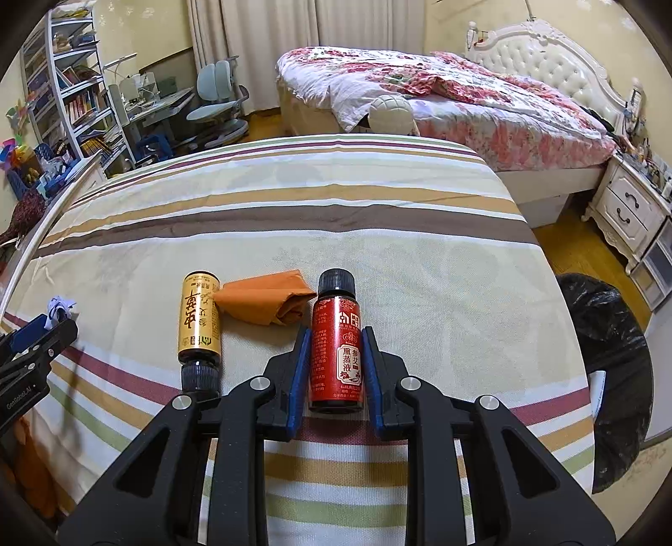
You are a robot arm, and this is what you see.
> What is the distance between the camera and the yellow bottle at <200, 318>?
It's roughly 4.6 inches from the lens.
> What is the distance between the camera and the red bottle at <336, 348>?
It's roughly 4.1 inches from the lens.
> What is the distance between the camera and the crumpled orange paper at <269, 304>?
It's roughly 4.7 inches from the lens.
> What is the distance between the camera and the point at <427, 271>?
It's roughly 6.1 inches from the lens.
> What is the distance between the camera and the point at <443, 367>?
It's roughly 4.6 inches from the lens.
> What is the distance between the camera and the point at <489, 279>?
It's roughly 5.9 inches from the lens.
